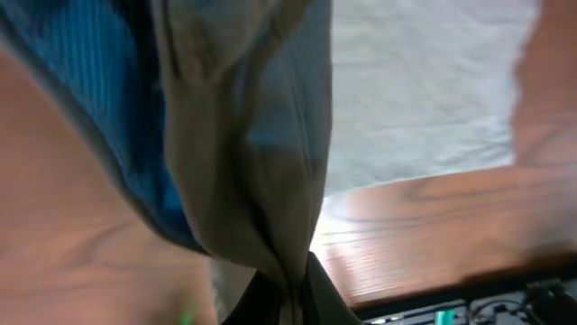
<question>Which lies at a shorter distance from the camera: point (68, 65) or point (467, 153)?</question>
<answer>Point (68, 65).</answer>
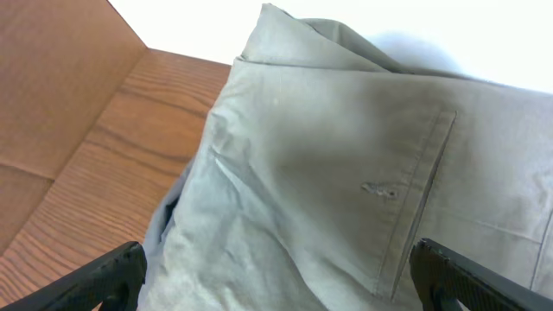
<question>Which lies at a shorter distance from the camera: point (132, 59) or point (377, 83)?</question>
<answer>Point (377, 83).</answer>
